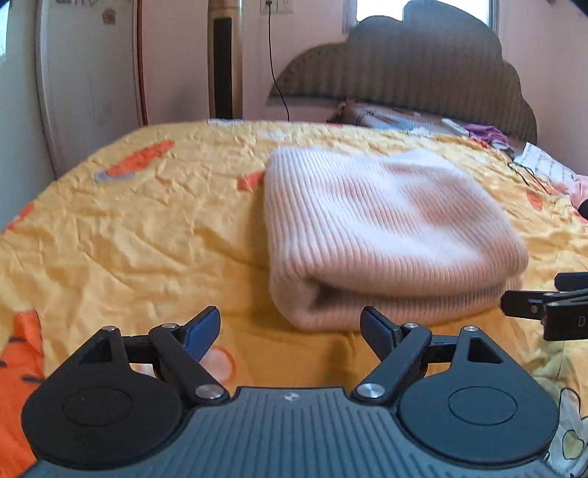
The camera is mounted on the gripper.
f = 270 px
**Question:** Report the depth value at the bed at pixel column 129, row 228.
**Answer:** I'd estimate 26.8 cm.

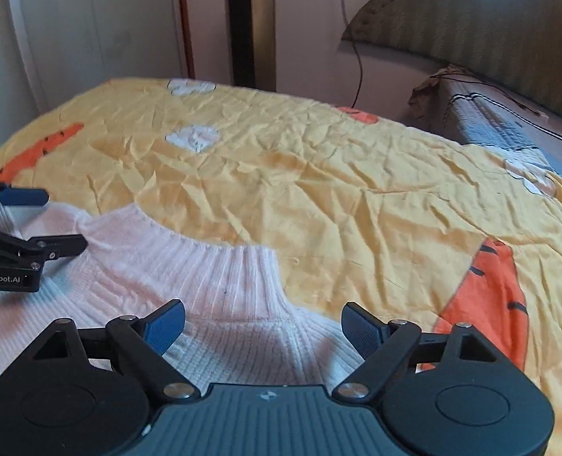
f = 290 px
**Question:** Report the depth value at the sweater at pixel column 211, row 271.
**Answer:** I'd estimate 19.0 cm.

